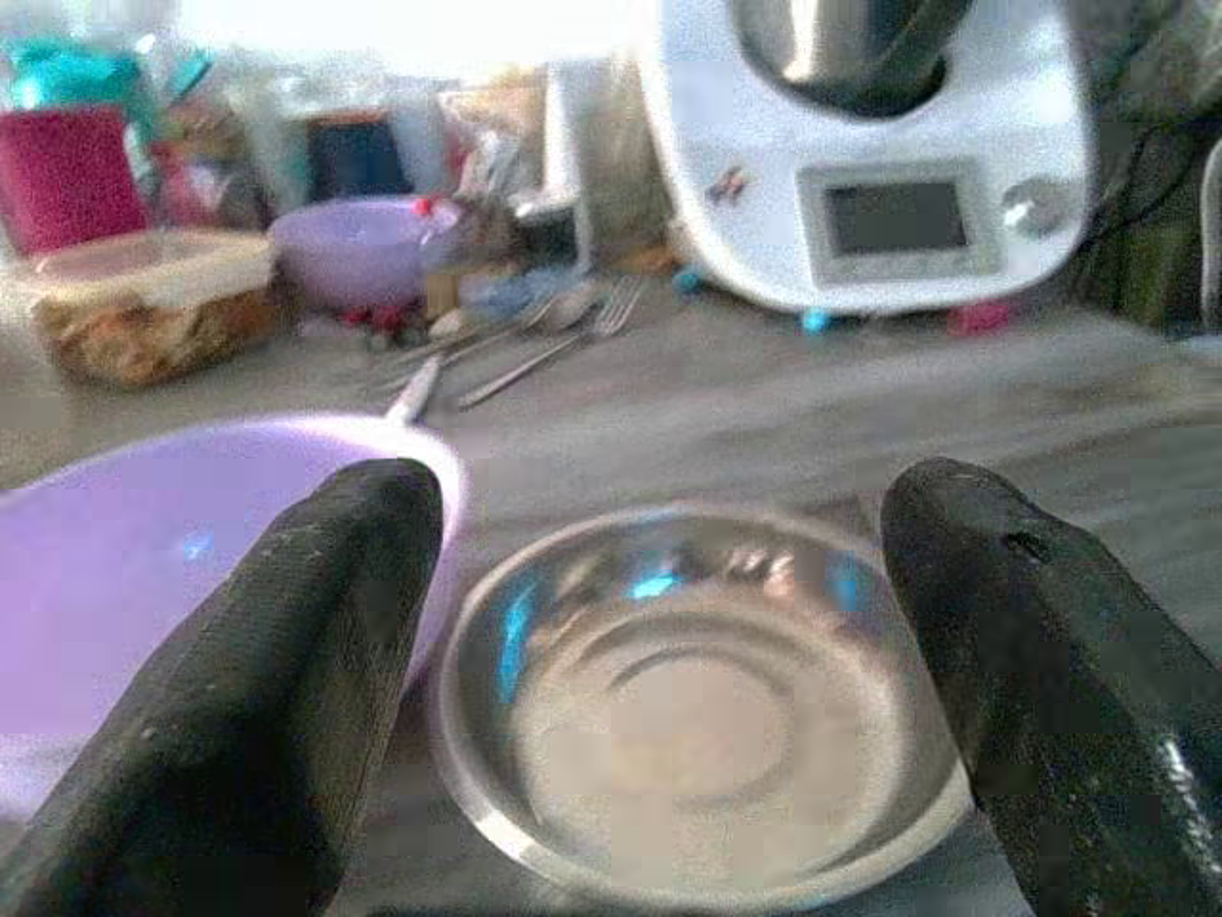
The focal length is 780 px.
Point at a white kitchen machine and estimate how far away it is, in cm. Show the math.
Position in the image: (867, 153)
Edges: (661, 156), (1091, 156)
Size in the image = 1091 - 661 = 430 px
Physical size ≈ 28.4 cm
Distance = focal length · physical size / size in the image = 780 · 28.4 / 430 = 51.5 cm
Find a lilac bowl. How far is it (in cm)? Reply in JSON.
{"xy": [117, 543], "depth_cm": 23.3}
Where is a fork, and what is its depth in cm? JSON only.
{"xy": [613, 314], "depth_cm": 54.4}
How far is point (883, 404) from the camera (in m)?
0.399
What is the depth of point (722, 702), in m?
0.217
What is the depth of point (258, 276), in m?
0.479
